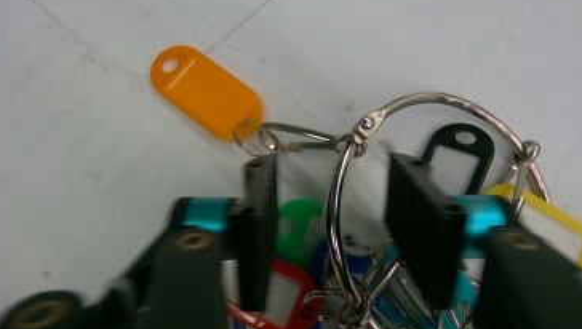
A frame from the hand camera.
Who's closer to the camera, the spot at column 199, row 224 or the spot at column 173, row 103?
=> Pretty sure it's the spot at column 199, row 224.
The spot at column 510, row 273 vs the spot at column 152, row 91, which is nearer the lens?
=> The spot at column 510, row 273.
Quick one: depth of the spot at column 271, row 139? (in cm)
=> 12.7cm or so.
